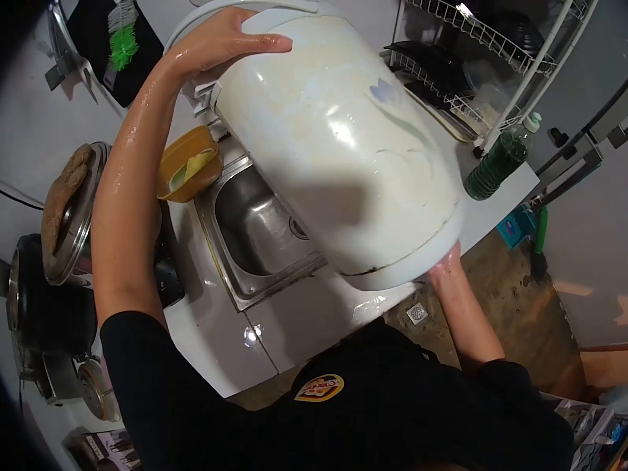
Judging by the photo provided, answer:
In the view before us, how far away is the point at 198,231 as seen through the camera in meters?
0.531

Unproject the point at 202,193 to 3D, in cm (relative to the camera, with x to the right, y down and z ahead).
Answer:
(-29.1, -10.6, 57.1)

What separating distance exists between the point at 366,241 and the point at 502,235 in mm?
1541

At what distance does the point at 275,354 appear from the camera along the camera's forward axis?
0.431 metres

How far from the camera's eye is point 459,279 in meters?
0.314

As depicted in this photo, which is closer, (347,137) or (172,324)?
(347,137)

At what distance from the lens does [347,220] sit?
24.5cm

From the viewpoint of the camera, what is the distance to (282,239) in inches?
27.68

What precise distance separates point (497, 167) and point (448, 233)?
0.271 m

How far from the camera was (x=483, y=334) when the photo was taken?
27.5cm

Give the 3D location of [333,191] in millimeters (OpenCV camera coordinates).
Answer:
(18, -43, 235)

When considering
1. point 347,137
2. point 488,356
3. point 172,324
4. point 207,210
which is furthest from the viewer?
point 207,210

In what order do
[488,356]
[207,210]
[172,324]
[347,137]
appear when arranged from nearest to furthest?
[347,137], [488,356], [172,324], [207,210]

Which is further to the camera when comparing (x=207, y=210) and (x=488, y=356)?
(x=207, y=210)

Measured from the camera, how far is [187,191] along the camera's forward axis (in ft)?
1.655

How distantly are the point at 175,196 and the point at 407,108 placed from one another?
1.661 feet

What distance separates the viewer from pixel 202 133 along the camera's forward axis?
0.520 metres

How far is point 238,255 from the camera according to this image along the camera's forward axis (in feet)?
2.037

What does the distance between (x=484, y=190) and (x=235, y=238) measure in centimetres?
64.3

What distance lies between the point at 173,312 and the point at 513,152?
773 millimetres

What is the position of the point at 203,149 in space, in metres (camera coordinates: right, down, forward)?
(-0.304, -0.229, 0.574)

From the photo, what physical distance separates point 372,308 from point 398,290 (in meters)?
0.062
